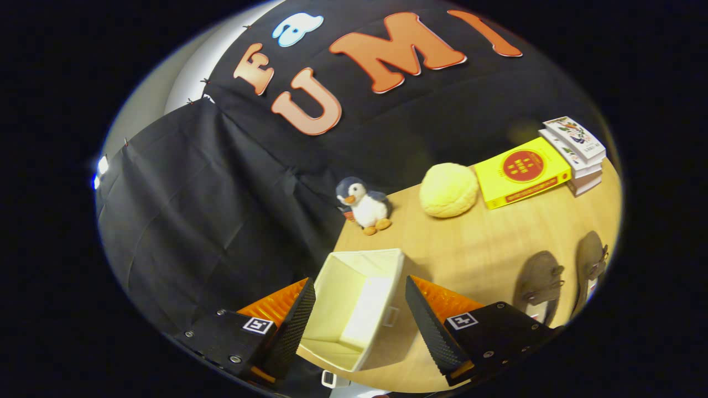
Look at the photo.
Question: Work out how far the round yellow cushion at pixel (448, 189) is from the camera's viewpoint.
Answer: It's 15.4 in away.

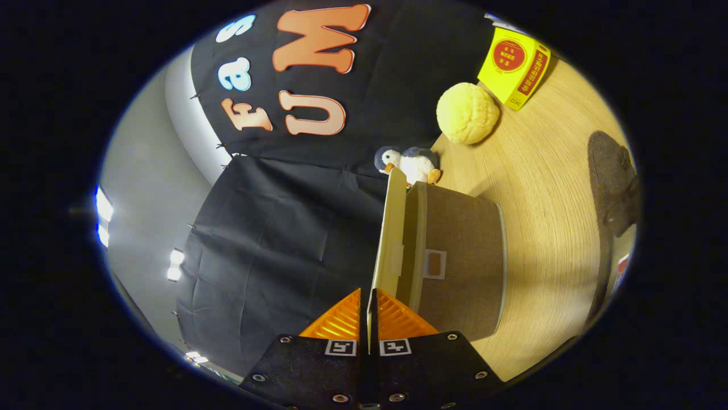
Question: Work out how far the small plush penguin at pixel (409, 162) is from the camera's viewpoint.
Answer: It's 21.3 in away.

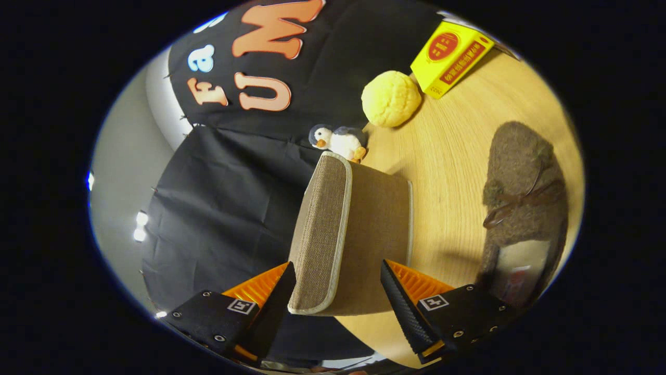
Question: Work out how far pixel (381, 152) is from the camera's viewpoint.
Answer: It's 18.3 in away.

